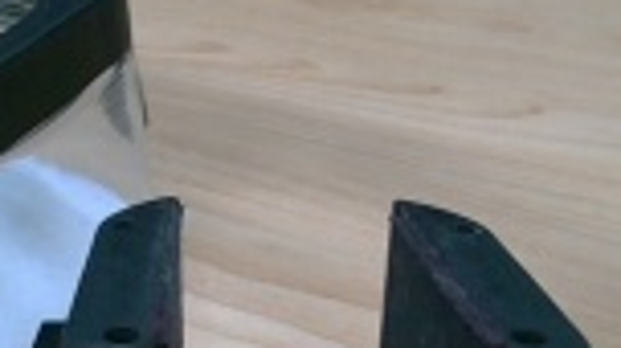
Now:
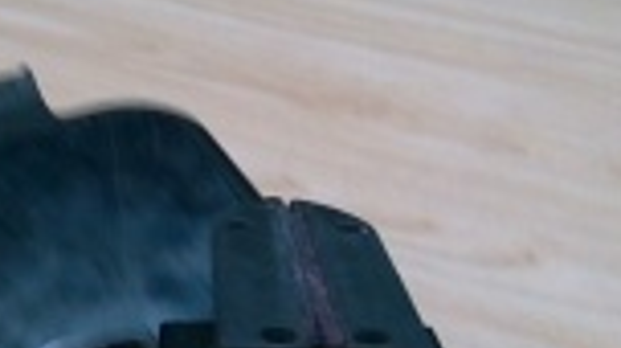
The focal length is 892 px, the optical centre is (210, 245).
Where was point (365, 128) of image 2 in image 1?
[375, 20]
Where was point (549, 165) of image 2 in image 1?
[554, 39]
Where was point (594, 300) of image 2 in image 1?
[597, 139]
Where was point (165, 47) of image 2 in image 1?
out of view
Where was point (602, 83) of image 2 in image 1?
out of view
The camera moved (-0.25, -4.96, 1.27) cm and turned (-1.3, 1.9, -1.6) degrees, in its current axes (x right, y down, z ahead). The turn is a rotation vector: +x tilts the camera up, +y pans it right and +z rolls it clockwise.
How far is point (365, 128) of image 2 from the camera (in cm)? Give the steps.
Same point in image 1: (375, 20)
Lens distortion: small
Corrected for the turn = (375, 20) rotated by (1.3, -1.9, 1.6) degrees = (352, 4)
Disparity in y = 4 - 128 = -124 px
Pixels from centre = 4 - 245 = -241 px
Depth = (focal length · move down - pixels from centre · move ahead) / disparity = (892 · (-4.96) - (-241) · 1.27) / (-124) = (-4424.32 - (-306.07)) / (-124) = -4118.25 / (-124) = 33.2 cm
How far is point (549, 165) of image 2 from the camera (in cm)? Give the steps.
Same point in image 1: (554, 39)
Lens distortion: small
Corrected for the turn = (554, 39) rotated by (1.3, -1.9, 1.6) degrees = (528, 29)
Disparity in y = 29 - 165 = -136 px
Pixels from centre = 29 - 245 = -216 px
Depth = (focal length · move down - pixels from centre · move ahead) / disparity = (892 · (-4.96) - (-216) · 1.27) / (-136) = (-4424.32 - (-274.32)) / (-136) = -4150 / (-136) = 30.5 cm
